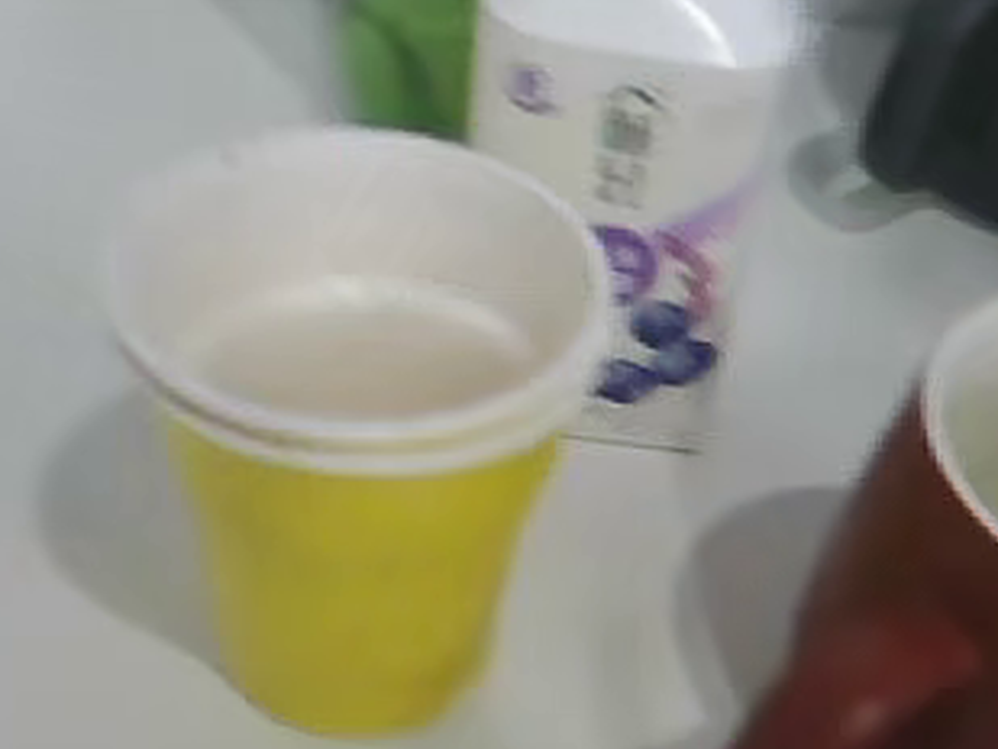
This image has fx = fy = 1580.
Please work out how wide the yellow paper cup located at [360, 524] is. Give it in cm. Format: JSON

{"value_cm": 6.3}

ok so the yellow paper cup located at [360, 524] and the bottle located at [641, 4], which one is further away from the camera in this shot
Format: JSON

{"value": "bottle"}

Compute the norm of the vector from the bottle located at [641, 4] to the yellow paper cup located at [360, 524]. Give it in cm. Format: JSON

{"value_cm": 10.7}

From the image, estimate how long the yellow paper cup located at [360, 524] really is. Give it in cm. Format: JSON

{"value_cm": 9.4}

